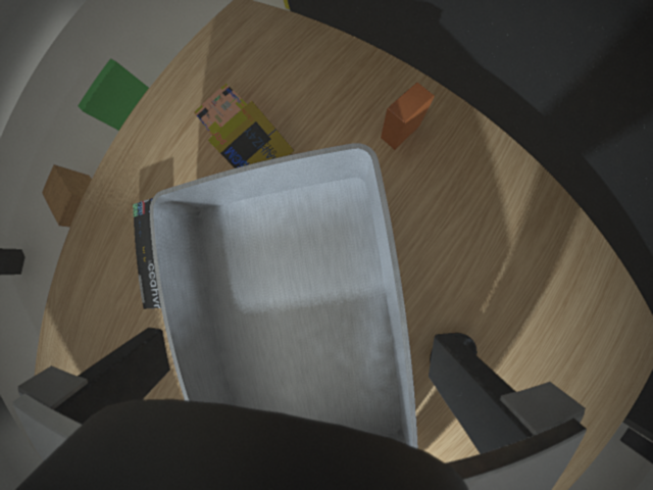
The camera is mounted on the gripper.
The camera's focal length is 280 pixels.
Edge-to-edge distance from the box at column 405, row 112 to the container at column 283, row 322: 53 mm
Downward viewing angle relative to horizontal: 84°
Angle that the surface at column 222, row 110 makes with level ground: 0°
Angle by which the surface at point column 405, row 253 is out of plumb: 90°
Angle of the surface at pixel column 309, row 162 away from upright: 0°
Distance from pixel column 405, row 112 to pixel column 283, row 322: 276 mm
